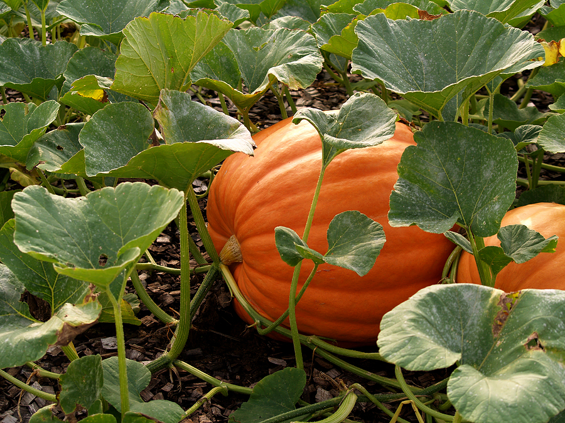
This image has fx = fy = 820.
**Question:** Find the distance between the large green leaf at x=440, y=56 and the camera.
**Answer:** 1.53 meters.

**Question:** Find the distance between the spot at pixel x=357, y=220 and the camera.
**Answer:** 1.40 meters.

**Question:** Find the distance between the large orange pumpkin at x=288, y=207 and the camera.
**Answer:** 1.60 meters.

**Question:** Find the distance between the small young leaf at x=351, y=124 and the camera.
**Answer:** 1.45 meters.

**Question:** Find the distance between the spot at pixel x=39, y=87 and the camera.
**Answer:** 1.82 meters.

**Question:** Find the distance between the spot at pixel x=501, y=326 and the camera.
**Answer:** 1.19 meters.

